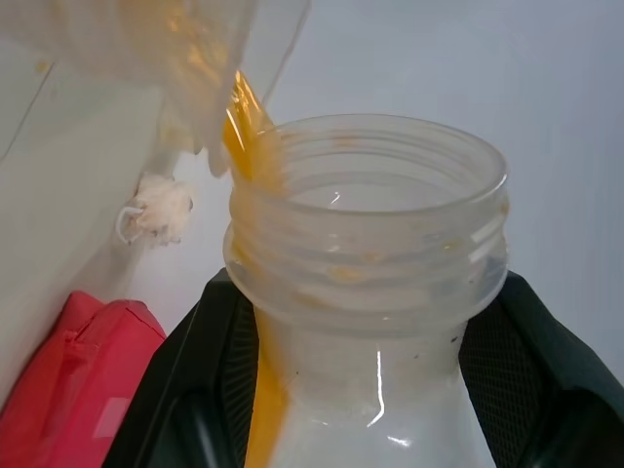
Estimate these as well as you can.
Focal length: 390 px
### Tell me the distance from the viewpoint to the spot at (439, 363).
0.082 meters

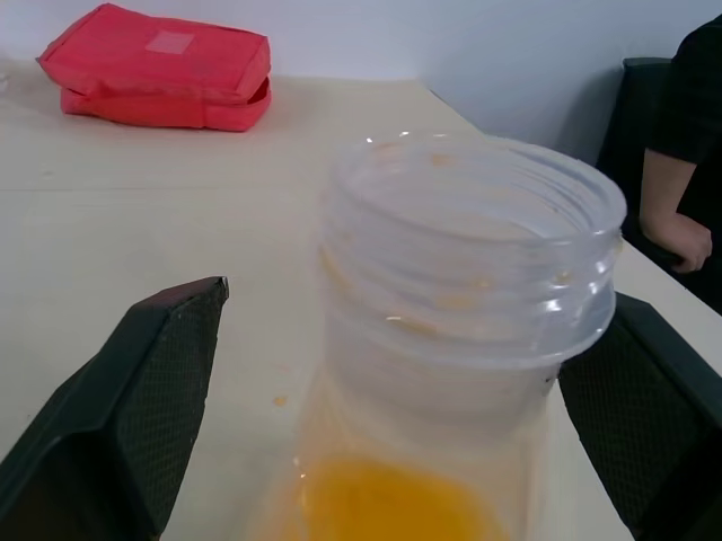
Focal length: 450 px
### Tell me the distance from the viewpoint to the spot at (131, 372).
0.061 meters

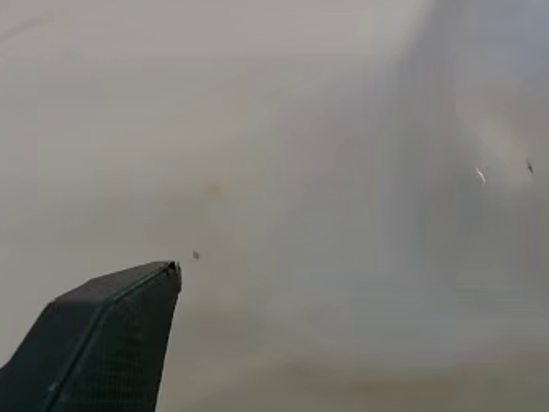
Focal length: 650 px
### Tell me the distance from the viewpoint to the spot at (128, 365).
0.080 meters

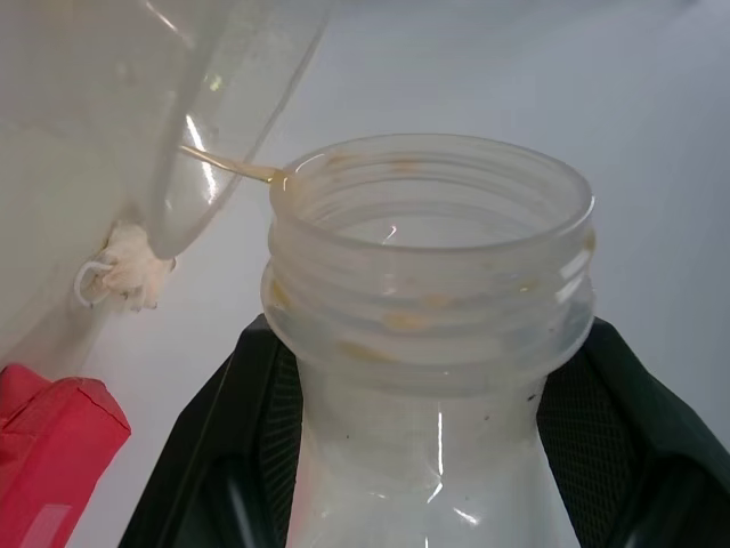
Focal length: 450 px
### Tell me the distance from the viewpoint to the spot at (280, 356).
0.071 meters

